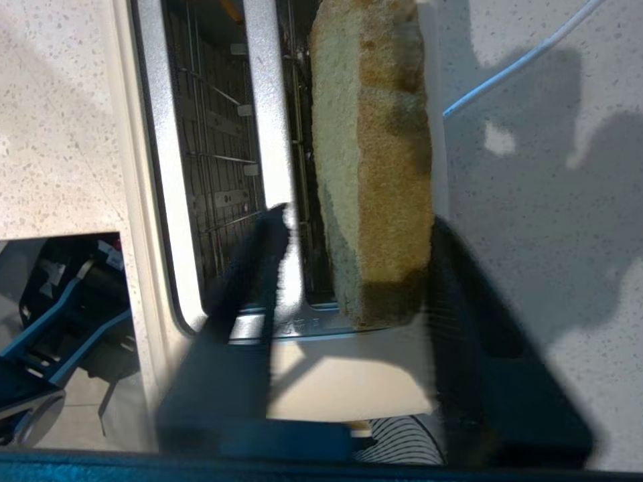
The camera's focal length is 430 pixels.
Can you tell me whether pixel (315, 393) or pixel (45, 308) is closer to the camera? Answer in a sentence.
That would be pixel (315, 393).
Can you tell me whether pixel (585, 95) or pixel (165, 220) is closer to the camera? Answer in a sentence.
That would be pixel (165, 220).
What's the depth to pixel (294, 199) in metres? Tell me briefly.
Estimated at 0.166 meters.
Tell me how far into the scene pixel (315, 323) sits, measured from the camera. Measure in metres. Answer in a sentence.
I'd say 0.170 meters.
